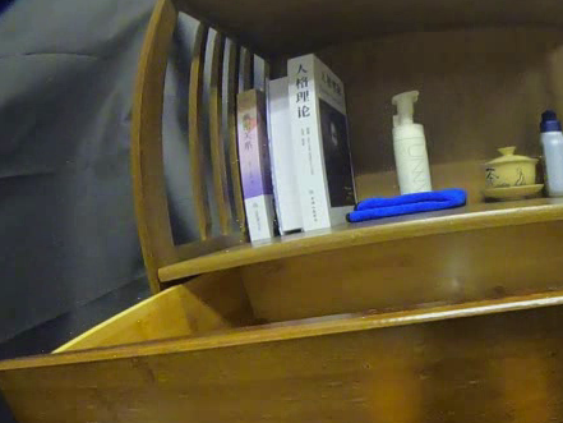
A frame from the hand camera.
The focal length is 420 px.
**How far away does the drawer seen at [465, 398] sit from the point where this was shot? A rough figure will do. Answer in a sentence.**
The drawer seen at [465, 398] sits about 11 cm away.

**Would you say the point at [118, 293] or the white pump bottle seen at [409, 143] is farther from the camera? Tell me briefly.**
Looks like the point at [118, 293].

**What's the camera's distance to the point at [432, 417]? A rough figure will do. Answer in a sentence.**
The camera is 12 cm from the point at [432, 417].

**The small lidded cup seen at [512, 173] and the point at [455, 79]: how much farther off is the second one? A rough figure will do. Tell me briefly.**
Estimated 14 cm.

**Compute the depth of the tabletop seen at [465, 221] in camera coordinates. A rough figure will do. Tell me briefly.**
Roughly 28 cm from the viewpoint.

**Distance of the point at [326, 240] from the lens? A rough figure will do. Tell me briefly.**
Estimated at 33 cm.

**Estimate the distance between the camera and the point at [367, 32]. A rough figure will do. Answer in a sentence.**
I'd estimate 65 cm.

